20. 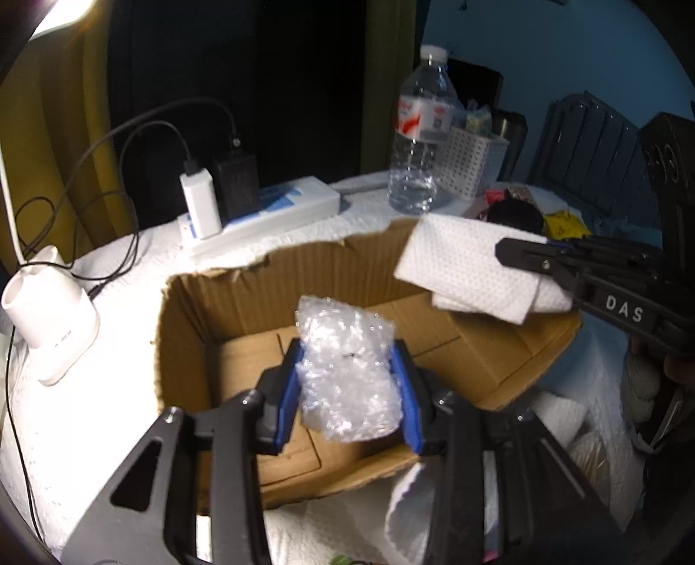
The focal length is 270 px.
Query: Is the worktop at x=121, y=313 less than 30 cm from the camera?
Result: yes
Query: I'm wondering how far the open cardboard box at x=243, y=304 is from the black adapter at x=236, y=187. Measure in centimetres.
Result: 13.2 cm
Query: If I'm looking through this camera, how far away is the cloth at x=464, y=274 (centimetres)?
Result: 16.5 cm
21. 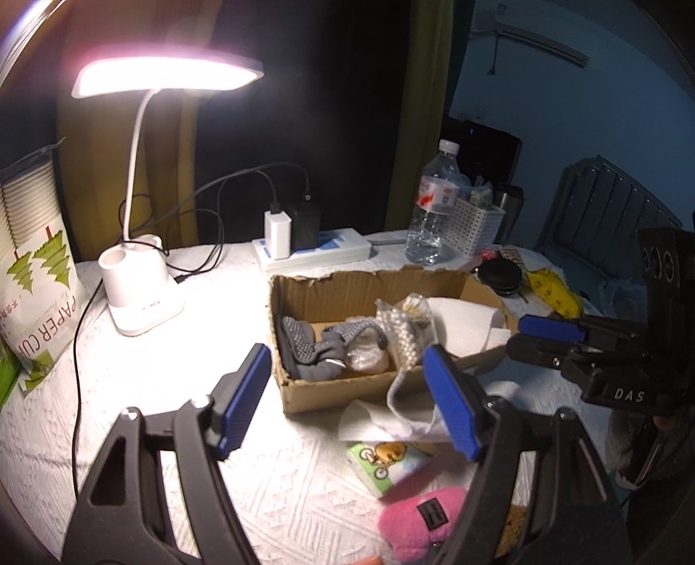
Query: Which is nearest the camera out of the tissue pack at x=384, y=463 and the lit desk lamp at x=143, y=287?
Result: the tissue pack
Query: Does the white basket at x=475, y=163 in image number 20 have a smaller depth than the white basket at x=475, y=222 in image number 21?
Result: yes
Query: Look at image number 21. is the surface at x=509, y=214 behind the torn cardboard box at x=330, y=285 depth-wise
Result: yes
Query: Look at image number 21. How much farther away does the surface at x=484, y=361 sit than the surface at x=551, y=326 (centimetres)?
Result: 7.4 cm
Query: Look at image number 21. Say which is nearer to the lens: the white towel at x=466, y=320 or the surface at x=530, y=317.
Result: the surface at x=530, y=317
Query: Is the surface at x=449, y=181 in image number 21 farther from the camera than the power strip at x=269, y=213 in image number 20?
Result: yes
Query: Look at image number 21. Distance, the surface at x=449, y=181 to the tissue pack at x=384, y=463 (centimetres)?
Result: 39.2 cm
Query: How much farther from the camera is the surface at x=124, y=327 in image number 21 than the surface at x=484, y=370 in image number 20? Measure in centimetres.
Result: 4.6 cm
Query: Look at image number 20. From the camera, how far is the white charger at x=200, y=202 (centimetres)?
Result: 20.9 cm
